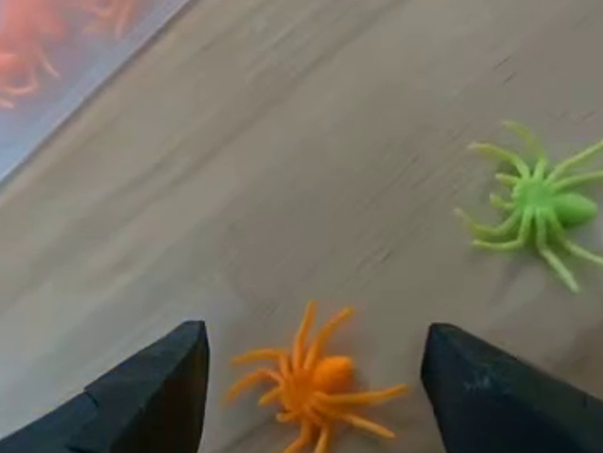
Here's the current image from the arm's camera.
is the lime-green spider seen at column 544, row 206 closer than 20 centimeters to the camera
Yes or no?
yes
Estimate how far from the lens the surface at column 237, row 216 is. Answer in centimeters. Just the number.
12.0
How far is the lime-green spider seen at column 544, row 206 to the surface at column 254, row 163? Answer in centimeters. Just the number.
6.0
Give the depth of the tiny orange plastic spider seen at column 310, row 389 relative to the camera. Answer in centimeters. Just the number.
11.1
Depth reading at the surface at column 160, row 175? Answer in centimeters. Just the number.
12.4
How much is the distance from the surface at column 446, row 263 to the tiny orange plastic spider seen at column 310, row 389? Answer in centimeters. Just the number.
3.7
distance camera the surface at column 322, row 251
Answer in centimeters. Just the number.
11.6
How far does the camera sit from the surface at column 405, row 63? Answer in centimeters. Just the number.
11.9
